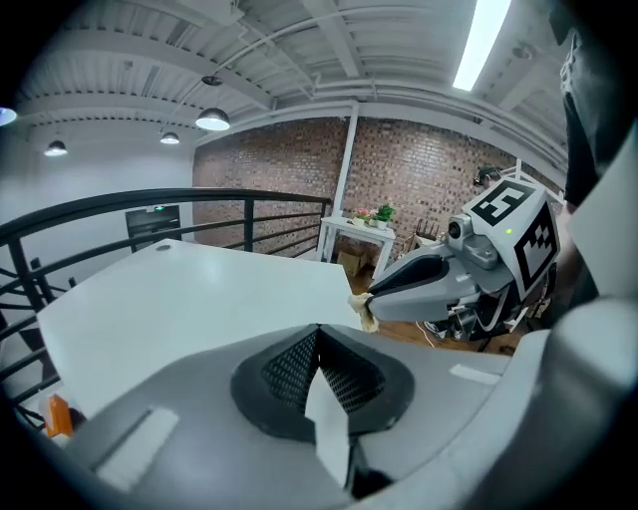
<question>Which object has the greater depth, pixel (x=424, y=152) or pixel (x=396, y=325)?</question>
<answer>Checking pixel (x=424, y=152) against pixel (x=396, y=325), the farther from the camera turns out to be pixel (x=424, y=152).</answer>
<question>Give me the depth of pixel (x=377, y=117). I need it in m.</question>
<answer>Pixel (x=377, y=117) appears at a camera distance of 1.76 m.</answer>
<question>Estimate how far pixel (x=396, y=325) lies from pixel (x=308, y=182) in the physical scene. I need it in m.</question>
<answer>Between pixel (x=308, y=182) and pixel (x=396, y=325), the distance is 2.49 m.</answer>
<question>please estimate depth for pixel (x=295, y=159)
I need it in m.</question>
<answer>The camera sees pixel (x=295, y=159) at a depth of 2.50 m.</answer>
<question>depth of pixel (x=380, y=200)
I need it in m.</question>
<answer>Pixel (x=380, y=200) lies at roughly 2.11 m from the camera.</answer>
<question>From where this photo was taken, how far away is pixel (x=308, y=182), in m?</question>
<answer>Measured from the camera, pixel (x=308, y=182) is 2.52 m away.</answer>
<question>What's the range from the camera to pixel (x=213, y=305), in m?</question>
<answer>The camera sees pixel (x=213, y=305) at a depth of 0.28 m.</answer>
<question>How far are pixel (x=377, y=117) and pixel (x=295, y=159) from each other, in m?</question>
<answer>Measured in 3D, the distance from pixel (x=377, y=117) to pixel (x=295, y=159) is 1.56 m.</answer>
